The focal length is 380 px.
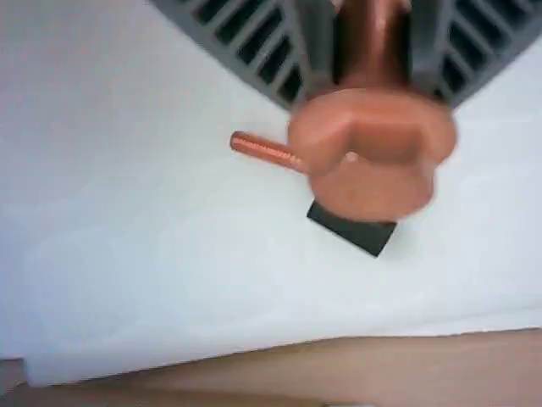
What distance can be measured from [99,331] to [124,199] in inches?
4.04

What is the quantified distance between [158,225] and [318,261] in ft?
0.45

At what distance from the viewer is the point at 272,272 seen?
0.32 metres

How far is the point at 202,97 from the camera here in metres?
0.33

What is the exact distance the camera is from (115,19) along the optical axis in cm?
33.2

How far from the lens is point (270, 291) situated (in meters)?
0.32

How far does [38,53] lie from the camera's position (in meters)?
0.32

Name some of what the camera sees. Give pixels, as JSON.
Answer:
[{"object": "bolt", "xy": [373, 156]}]

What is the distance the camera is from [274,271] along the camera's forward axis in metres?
0.32

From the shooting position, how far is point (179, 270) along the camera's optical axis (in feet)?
1.02

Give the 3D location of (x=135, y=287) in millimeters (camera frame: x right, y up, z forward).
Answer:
(-100, -69, 304)

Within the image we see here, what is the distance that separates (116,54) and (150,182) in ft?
0.37

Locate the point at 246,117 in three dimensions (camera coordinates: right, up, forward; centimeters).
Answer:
(-1.3, 7.1, 33.6)

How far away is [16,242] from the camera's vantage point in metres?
0.29

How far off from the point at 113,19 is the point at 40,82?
0.267 ft
